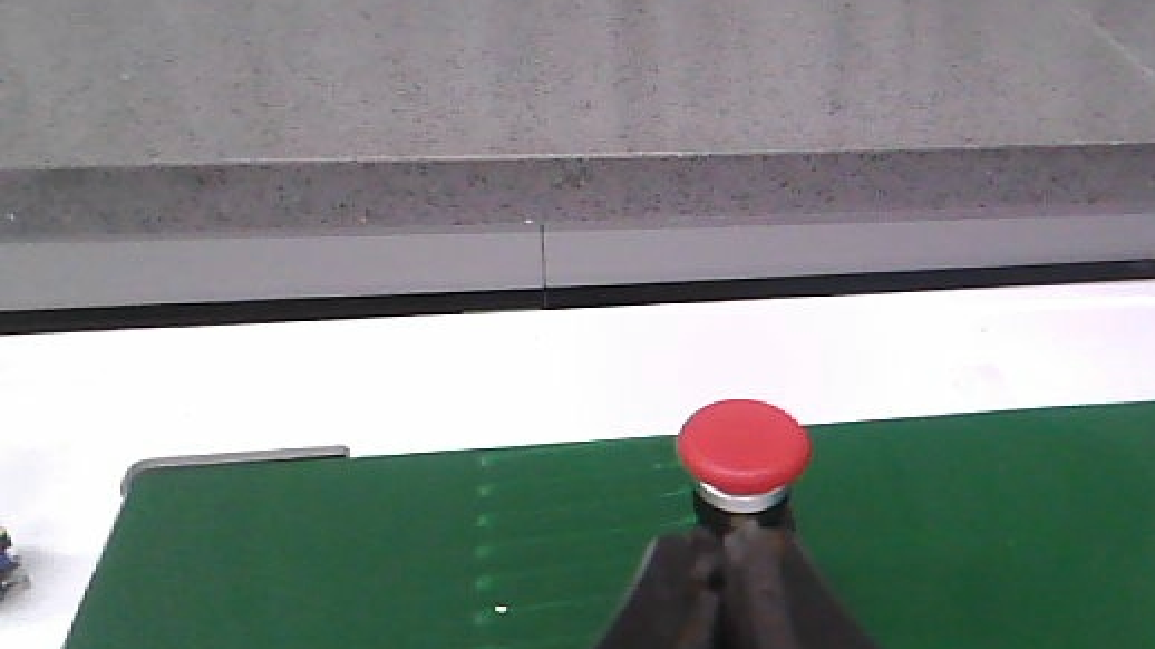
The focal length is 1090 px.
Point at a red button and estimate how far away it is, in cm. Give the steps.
Location: (741, 447)
Opposite edges: (678, 447), (810, 447)
Span in the image = 810 - 678 = 132 px
True span ≈ 4.3 cm
Distance = focal length × true span / span in the image = 1090 × 4.3 / 132 = 35.5 cm
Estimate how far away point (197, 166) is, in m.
0.54
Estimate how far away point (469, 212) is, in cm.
57.6
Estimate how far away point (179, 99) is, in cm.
59.8
